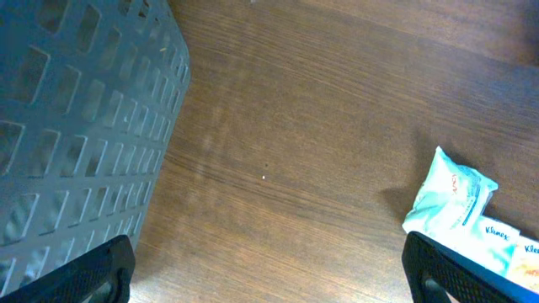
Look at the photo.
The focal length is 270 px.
Query: Sideways adjustment for the crinkled green wipes packet at (456, 192)?
Result: Right by 20.8 cm.
Query: How much approach distance remains between the fingertips and the crinkled green wipes packet at (456, 192)?
Result: 18.3 cm.
